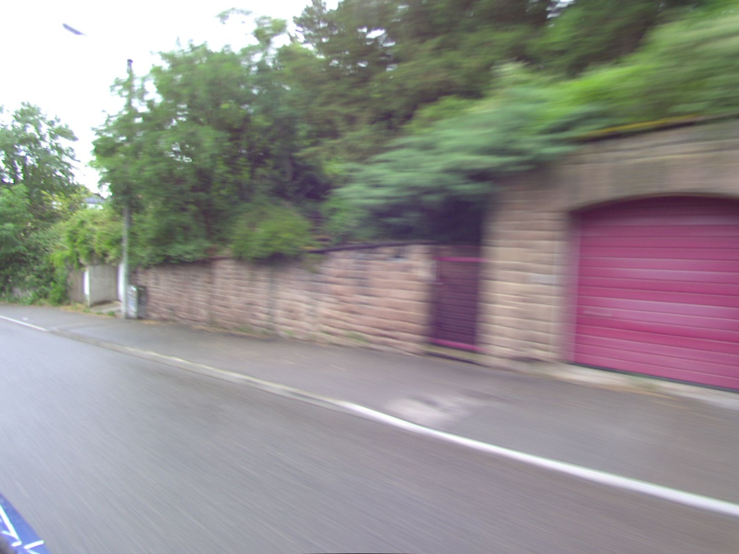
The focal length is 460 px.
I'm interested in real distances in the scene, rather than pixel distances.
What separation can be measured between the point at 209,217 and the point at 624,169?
10820 mm

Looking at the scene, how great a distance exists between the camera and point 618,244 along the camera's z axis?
20.2ft

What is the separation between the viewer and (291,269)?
9899 millimetres

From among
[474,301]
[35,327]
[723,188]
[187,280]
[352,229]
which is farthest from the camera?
[35,327]

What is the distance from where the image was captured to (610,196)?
6.17m

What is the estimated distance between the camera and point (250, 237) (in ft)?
34.5

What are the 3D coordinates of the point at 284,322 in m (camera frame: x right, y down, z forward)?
(-1.87, 0.98, 10.04)

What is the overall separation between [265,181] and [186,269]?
4450 millimetres

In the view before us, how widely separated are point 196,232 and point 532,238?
9.53m

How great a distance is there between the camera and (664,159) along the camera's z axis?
5432 millimetres

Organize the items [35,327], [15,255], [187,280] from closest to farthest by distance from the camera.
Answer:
[187,280]
[35,327]
[15,255]

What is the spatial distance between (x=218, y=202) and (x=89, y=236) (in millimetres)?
11325

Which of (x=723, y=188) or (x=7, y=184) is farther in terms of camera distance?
(x=7, y=184)

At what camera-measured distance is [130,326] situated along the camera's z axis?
1288cm

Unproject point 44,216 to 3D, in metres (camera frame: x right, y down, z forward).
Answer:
(-20.94, -3.80, 29.32)

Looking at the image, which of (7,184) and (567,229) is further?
(7,184)

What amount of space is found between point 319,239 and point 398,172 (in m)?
3.41

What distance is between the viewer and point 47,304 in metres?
24.3

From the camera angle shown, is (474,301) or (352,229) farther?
(352,229)

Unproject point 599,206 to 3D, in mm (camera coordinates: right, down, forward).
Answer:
(3121, -931, 6302)

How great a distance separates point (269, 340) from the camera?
30.8 ft

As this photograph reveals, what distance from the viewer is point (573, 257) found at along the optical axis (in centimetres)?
655

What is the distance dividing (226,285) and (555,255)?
324 inches
